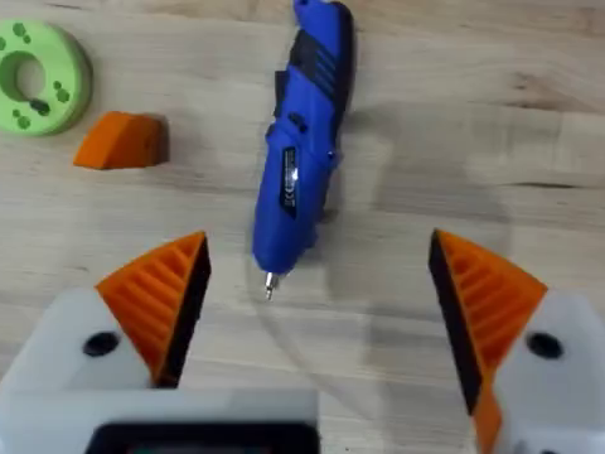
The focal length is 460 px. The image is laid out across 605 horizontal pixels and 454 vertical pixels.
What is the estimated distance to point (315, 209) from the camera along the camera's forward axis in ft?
1.131

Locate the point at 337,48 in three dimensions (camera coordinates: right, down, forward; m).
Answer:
(0.025, -0.126, 0.323)

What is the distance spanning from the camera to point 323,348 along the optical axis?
1.295ft

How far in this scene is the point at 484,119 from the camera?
357 mm

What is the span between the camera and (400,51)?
35.3 centimetres

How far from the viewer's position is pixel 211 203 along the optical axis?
381 mm

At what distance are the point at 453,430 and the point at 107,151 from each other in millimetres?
354

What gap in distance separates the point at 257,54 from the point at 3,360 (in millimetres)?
347

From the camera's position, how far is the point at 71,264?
0.397 m

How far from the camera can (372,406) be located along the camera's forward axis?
0.400m

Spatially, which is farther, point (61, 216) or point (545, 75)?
point (61, 216)

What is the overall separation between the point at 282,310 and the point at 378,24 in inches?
9.54

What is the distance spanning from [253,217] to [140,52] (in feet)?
0.520

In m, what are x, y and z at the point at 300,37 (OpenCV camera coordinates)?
(-0.001, -0.136, 0.327)

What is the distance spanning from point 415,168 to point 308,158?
93 mm

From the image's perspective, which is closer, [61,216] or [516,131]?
[516,131]

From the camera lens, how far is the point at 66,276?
1.310 ft

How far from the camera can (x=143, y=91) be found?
0.370 metres

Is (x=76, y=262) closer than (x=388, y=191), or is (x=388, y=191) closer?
(x=388, y=191)

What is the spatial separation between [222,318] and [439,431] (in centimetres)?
21.1

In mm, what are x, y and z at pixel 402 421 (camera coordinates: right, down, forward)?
(87, 169, 400)
